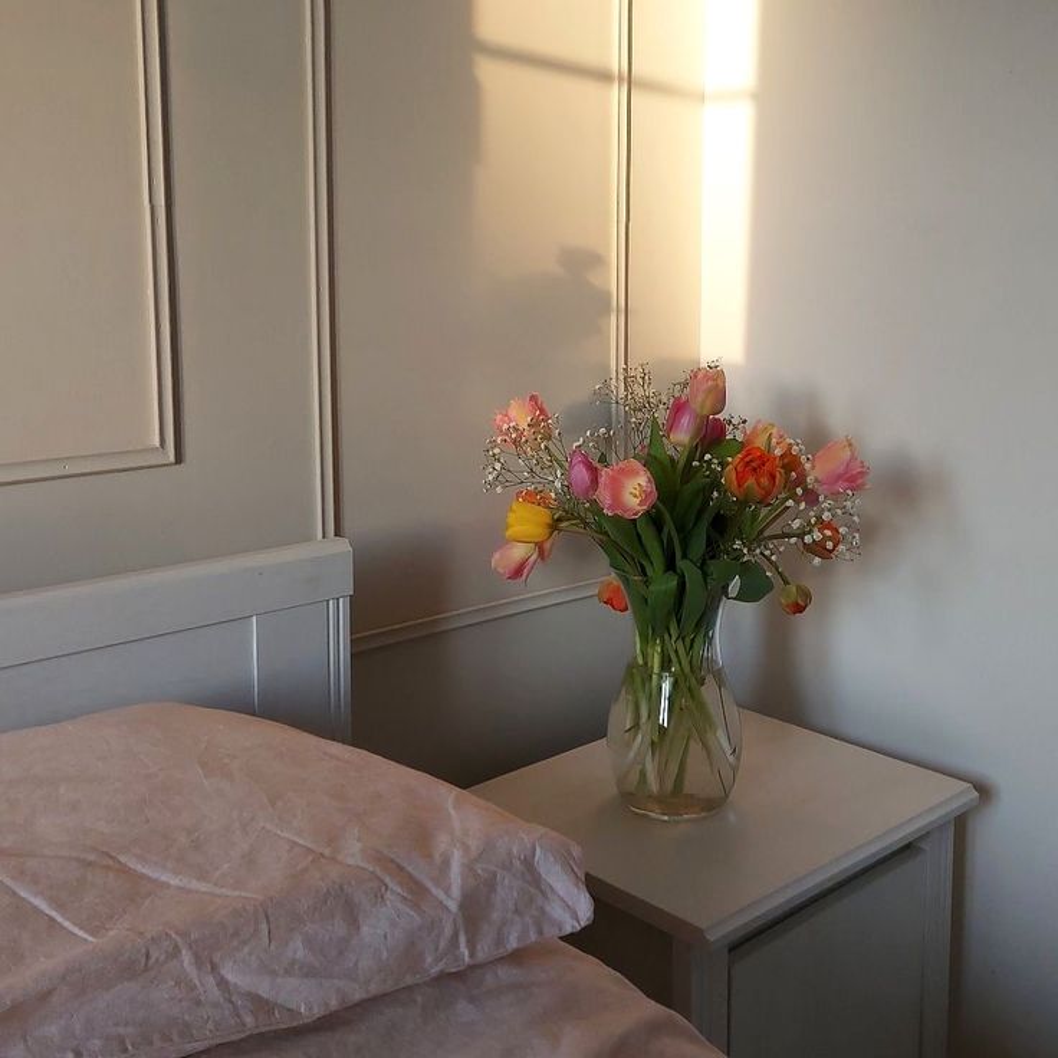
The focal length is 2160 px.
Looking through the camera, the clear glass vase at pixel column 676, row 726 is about 2.36 m away.
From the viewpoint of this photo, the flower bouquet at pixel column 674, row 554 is 2.33 m away.
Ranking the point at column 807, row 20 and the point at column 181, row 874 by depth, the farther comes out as the point at column 807, row 20.
